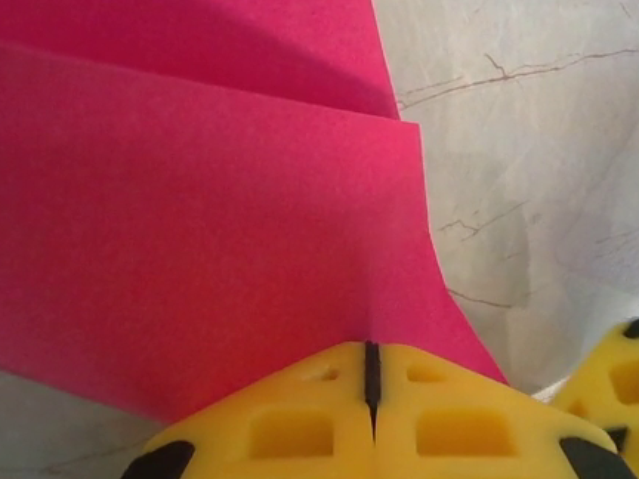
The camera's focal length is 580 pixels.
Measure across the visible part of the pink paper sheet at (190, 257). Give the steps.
Actual size ≈ 4.2 cm
Opposite edges: (159, 417), (223, 88)
Size in the image = √((223 - 159)² + (417 - 88)²) = 335 px
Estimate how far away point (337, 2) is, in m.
0.075
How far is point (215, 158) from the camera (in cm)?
6.8
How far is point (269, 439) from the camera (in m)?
0.072
